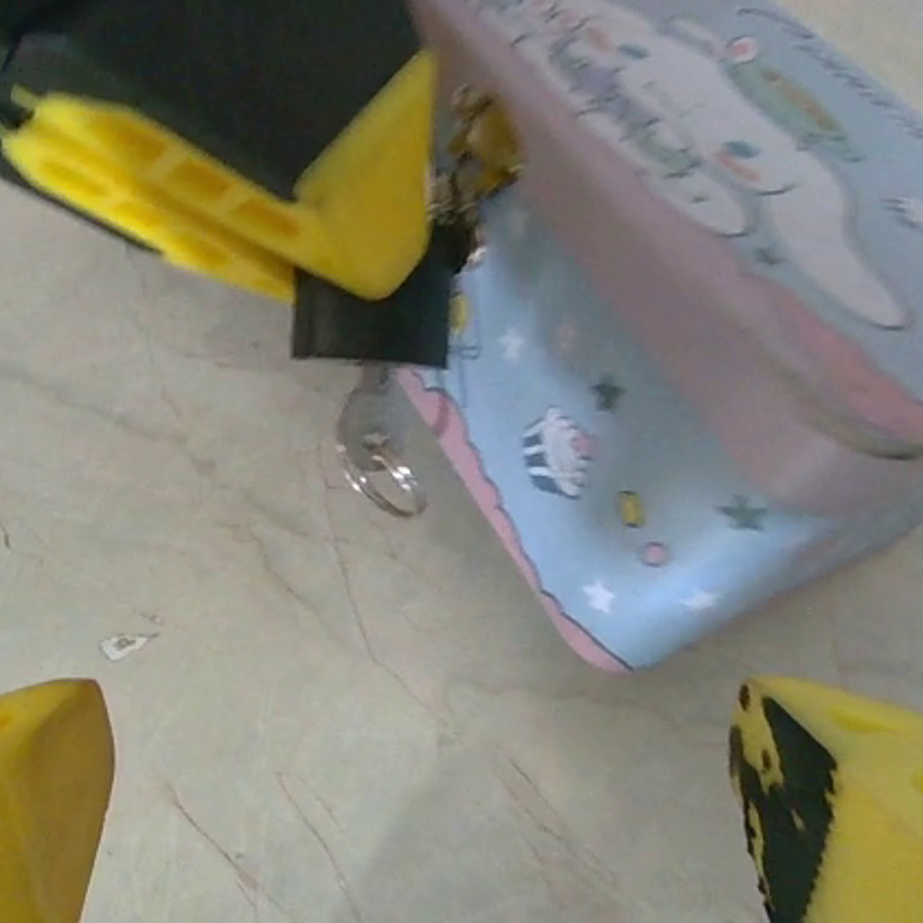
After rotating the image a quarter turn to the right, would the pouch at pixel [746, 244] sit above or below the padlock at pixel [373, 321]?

below

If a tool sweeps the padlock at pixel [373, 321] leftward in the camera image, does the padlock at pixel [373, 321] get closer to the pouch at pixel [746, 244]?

no

